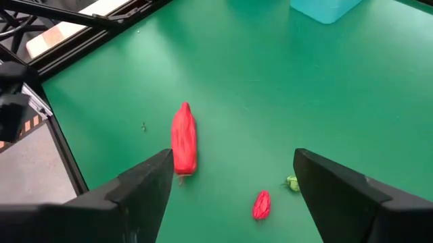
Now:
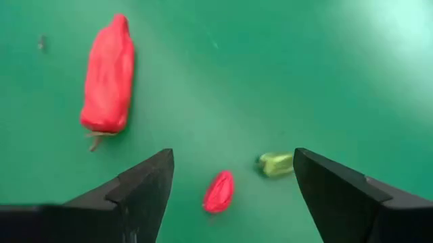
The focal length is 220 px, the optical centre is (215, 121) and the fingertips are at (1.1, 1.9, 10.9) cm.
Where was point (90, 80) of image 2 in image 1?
[174, 145]
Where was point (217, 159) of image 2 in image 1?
[257, 183]
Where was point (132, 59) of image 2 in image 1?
[194, 127]
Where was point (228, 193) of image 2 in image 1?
[267, 205]
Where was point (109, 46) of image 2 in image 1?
[181, 122]
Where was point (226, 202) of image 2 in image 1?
[266, 211]
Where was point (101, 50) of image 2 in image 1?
[177, 126]
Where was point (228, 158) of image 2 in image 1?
[264, 181]
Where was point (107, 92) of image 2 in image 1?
[184, 150]
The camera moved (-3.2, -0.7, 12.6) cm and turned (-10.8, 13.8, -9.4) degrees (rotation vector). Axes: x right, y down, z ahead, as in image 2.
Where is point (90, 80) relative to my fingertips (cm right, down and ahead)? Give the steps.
Same point in image 1: (174, 145)
Lens distortion: small
Without the rotation = (174, 145) rotated by (10.8, -13.8, 9.4) degrees = (115, 91)
Disparity in x = 115 - 90 = 25 px
Pixels from centre = 115 - 215 = -100 px
Depth = (focal length * move right - pixels from centre * move ahead) / disparity = (220 * (-3.2) - (-100) * 12.6) / 25 = (-704 - (-1260)) / 25 = 556 / 25 = 22.2 cm
Right of the camera = (x - centre x) * depth / focal length = (90 - 215) * 22.2 / 220 = -12.6 cm
Down from the camera = (y - centre y) * depth / focal length = (80 - 121) * 22.2 / 220 = -4.1 cm
Offset = (right, down, depth) - fingertips = (-12.6, -4.1, 22.2) - (1.1, 1.9, 10.9) = (-13.7, -6.0, 11.3) cm
Between the fingers? no
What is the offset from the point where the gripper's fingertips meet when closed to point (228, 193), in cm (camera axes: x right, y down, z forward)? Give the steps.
Same point in image 1: (267, 205)
Lens distortion: small
Without the rotation = (267, 205) rotated by (10.8, -13.8, 9.4) degrees = (202, 162)
Disparity in y = 162 - 193 = -31 px
Pixels from centre = 162 - 121 = 41 px
Depth = (focal length * move down - pixels from centre * move ahead) / disparity = (220 * (-0.7) - 41 * 12.6) / (-31) = (-154 - 516.6) / (-31) = -670.6 / (-31) = 21.6 cm
Right of the camera = (x - centre x) * depth / focal length = (228 - 215) * 21.6 / 220 = 1.3 cm
Down from the camera = (y - centre y) * depth / focal length = (193 - 121) * 21.6 / 220 = 7.1 cm
Offset = (right, down, depth) - fingertips = (1.3, 7.1, 21.6) - (1.1, 1.9, 10.9) = (0.2, 5.2, 10.7) cm
Between the fingers? no
